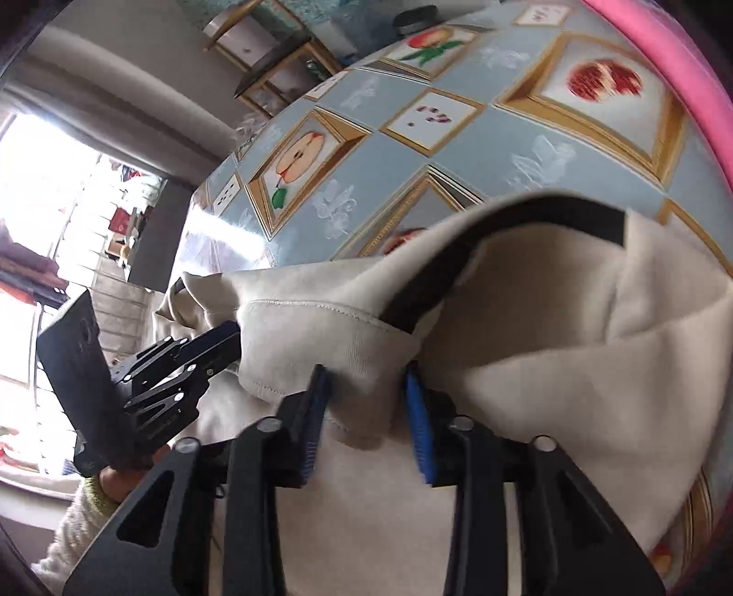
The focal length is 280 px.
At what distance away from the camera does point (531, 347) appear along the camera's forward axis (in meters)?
0.100

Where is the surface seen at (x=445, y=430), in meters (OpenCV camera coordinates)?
(0.025, 0.038, 0.077)

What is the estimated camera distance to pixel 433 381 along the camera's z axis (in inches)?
4.56

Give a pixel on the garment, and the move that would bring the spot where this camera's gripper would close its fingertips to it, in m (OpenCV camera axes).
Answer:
[362, 366], offset (-0.002, -0.011, -0.016)

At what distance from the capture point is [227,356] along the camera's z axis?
18.3 cm

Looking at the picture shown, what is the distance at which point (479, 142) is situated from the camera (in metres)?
0.154

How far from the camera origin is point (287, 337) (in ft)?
0.444

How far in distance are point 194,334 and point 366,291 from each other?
0.233 meters

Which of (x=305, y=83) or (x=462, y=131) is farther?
(x=305, y=83)

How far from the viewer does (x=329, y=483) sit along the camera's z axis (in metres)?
0.135

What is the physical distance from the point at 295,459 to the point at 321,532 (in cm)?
11.0

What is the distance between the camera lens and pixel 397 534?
0.101 meters

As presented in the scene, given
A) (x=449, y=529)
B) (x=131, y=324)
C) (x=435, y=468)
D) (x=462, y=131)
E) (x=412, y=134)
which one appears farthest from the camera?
(x=131, y=324)

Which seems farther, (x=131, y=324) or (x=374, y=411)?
(x=131, y=324)

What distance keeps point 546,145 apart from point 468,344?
13.0cm

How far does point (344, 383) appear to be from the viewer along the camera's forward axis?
0.117 metres

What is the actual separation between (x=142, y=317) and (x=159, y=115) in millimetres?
1701

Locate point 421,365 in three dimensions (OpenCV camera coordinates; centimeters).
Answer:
(2.6, 2.8, 12.4)
